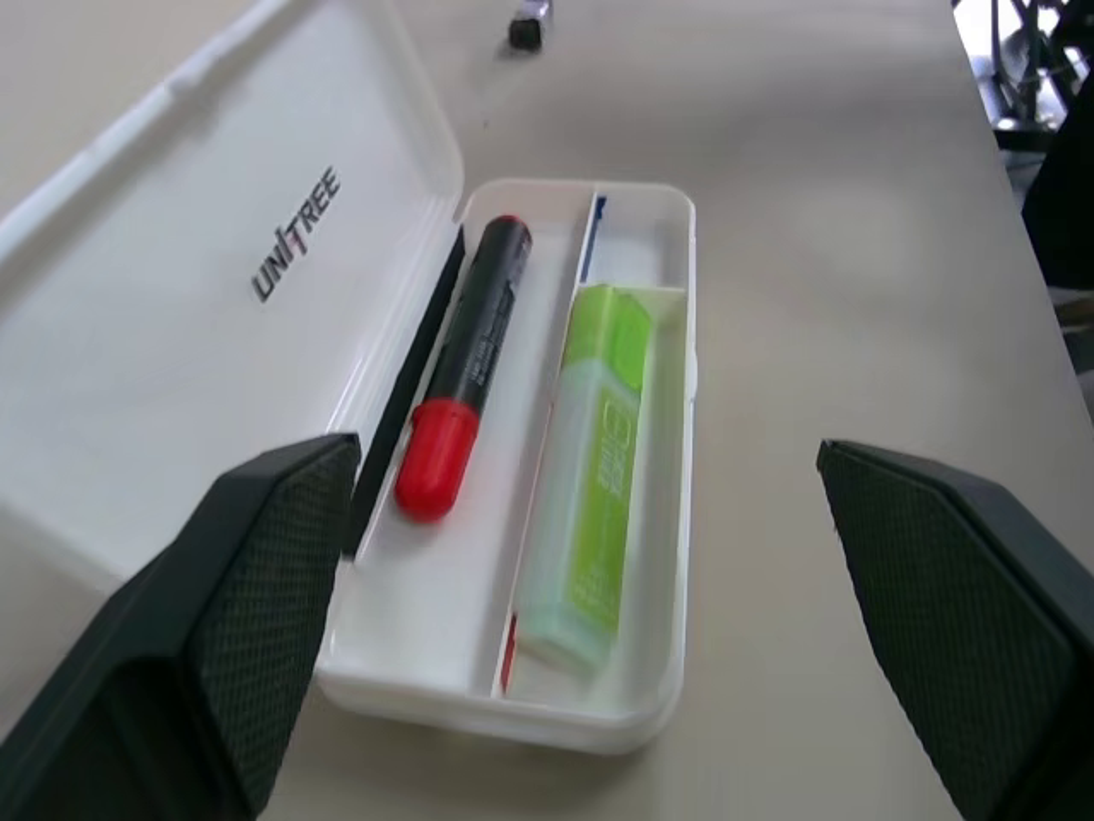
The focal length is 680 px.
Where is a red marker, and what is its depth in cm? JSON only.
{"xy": [447, 419], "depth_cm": 19.2}
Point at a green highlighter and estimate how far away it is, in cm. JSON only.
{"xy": [575, 546], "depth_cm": 16.1}
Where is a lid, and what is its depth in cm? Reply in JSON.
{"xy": [217, 281], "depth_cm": 15.0}
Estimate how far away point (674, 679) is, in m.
0.141
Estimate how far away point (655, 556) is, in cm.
17.1
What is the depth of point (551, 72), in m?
0.352
